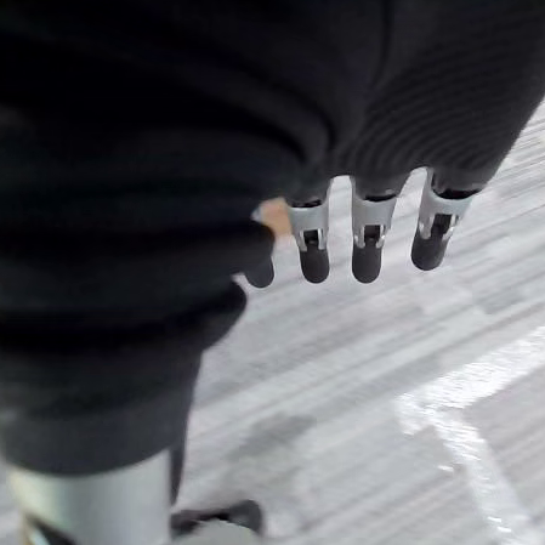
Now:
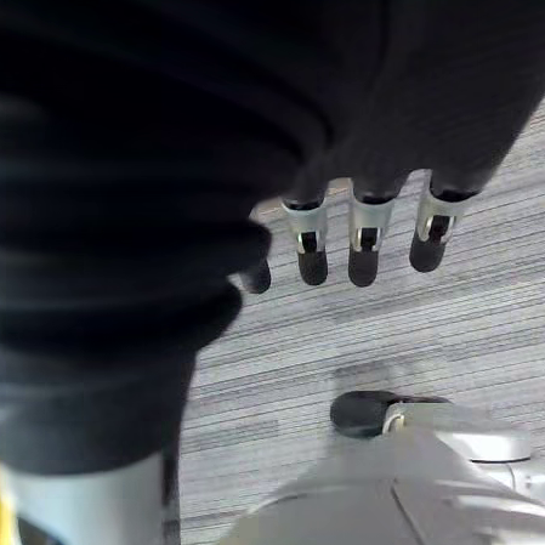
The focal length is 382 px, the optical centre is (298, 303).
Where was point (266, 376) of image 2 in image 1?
hidden
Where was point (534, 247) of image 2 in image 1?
[313, 329]
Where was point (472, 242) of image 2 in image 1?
[262, 331]
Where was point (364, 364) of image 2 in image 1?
hidden
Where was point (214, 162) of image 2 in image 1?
on the gripper
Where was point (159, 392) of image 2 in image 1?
on the gripper
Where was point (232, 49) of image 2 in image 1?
on the gripper
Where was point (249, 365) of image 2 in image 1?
hidden
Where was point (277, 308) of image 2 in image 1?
hidden
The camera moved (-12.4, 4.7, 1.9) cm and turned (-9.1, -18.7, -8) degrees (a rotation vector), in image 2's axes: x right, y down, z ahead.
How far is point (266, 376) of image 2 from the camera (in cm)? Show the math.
In image 1: hidden, so can't triangulate
Estimated depth ≈ 60.4 cm
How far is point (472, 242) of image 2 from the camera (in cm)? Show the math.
In image 1: (262, 331)
Lens distortion: small
Without the rotation = (262, 331) rotated by (9.1, 18.7, 8) degrees = (389, 273)
Shift in x = 389 - 472 = -83 px
Pixels from centre = 389 - 298 = 91 px
Depth = (focal length × move right - pixels from centre × move ahead) / shift = (382 × (-12.4) - 91 × 1.9) / (-83) = (-4736.8 - 172.9) / (-83) = -4909.7 / (-83) = 59.2 cm
